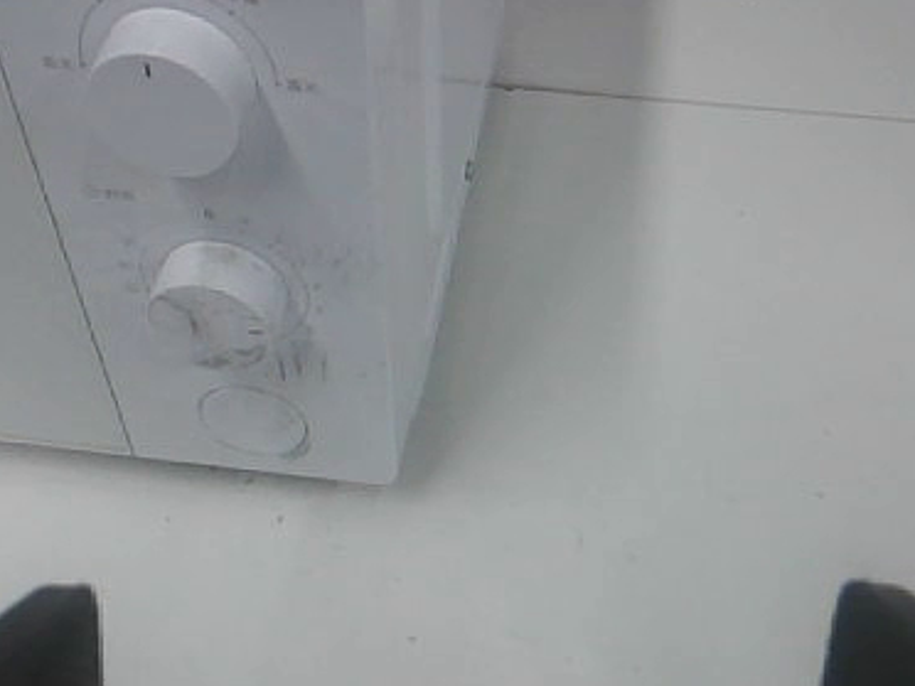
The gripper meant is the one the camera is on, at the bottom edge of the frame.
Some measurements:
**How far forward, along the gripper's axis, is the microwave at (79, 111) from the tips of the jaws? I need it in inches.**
About 8.4 in, forward only.

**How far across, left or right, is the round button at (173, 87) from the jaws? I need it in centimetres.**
That's 6.3 cm to the left.

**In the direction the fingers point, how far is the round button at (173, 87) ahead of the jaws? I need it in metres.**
The round button at (173, 87): 0.185 m.

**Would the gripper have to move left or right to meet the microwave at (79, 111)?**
Left.

